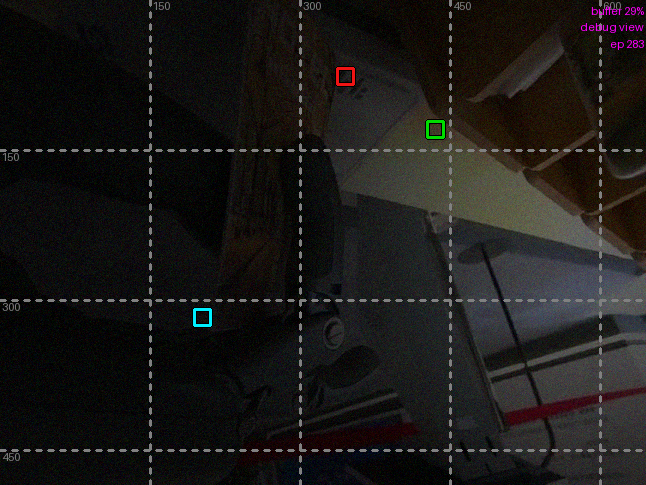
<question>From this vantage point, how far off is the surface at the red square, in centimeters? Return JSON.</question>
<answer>{"estimate_cm": 15.3}</answer>
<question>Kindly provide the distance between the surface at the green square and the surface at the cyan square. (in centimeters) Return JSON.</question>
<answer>{"estimate_cm": 229.9}</answer>
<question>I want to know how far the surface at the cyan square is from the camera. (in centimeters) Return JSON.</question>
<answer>{"estimate_cm": 236.5}</answer>
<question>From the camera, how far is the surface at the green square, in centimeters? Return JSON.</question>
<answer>{"estimate_cm": 23.6}</answer>
